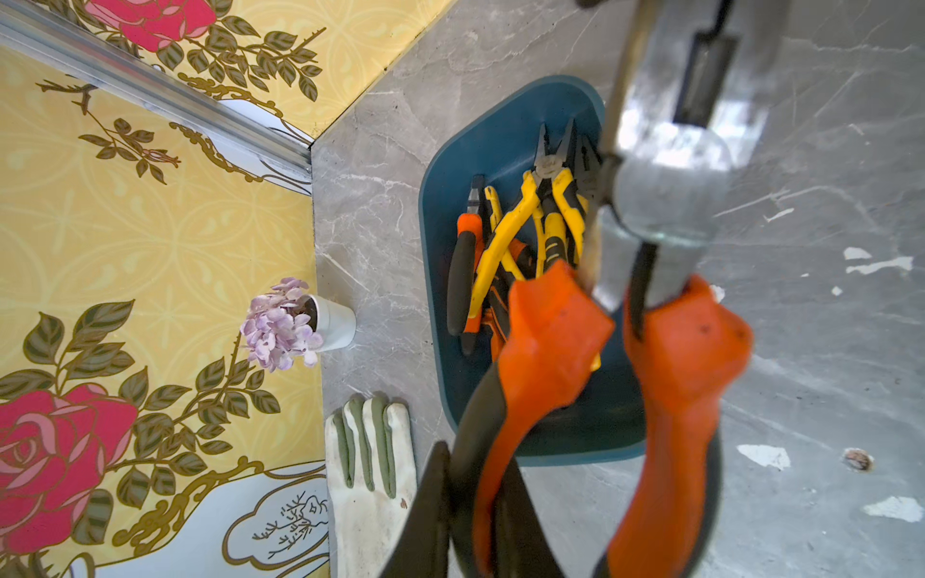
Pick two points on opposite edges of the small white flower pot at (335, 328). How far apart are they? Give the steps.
Real span ≈ 5.7 cm
Edge pixels: (331, 301), (338, 348)
Span in pixels = sqrt((338 - 331)^2 + (348 - 301)^2) = 48 px
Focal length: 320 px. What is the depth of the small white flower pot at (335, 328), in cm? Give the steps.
Depth = focal length * real span / span in pixels = 320 * 5.7 / 48 = 38.0 cm
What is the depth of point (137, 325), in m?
0.38
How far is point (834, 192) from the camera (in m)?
0.19
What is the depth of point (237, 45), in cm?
44.7
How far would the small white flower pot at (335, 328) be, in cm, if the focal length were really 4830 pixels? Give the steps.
Depth = focal length * real span / span in pixels = 4830 * 5.7 / 48 = 573.6 cm
